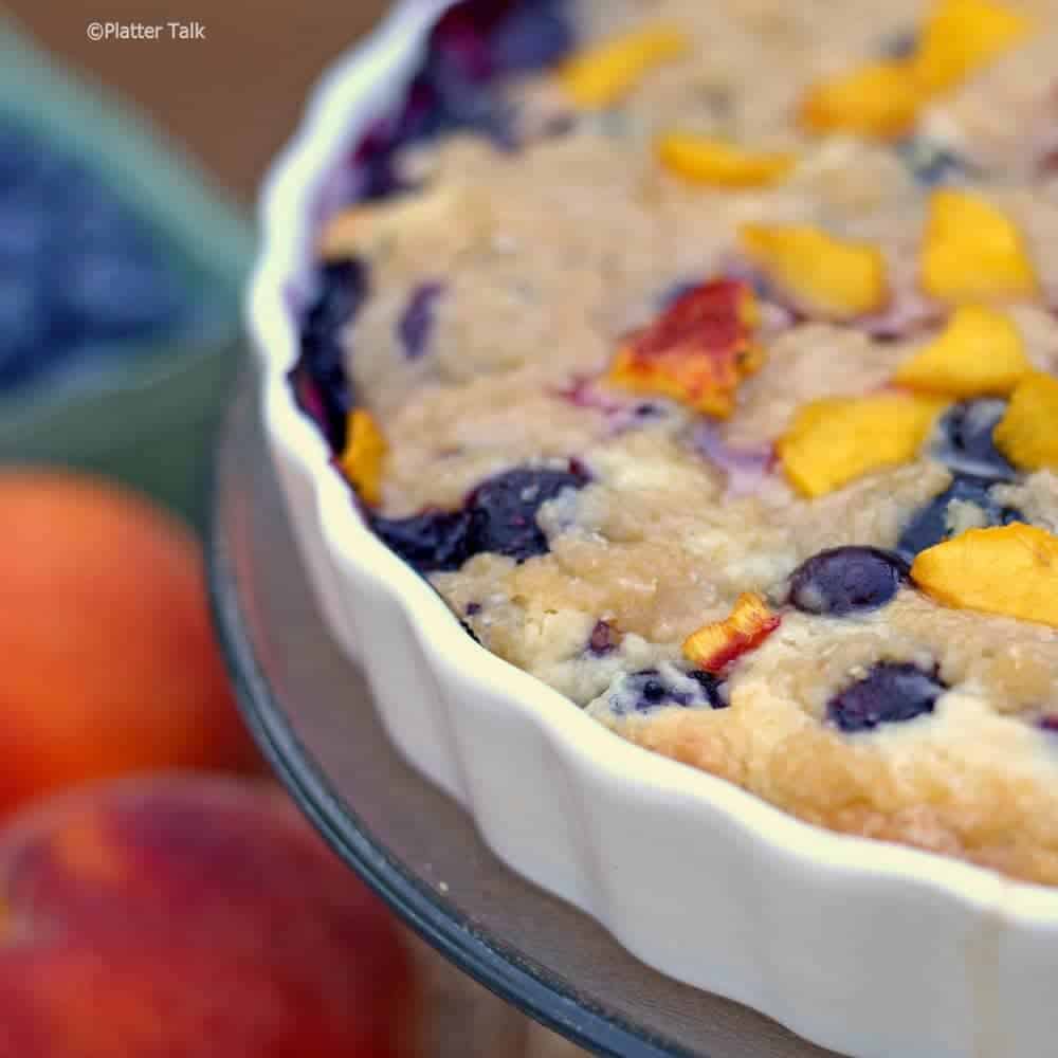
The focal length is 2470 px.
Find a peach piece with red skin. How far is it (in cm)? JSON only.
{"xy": [695, 349], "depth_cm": 30.6}
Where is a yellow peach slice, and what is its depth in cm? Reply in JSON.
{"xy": [854, 438], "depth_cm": 29.1}
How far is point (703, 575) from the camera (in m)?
0.282
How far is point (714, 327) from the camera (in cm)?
30.9
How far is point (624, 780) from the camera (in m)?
0.257
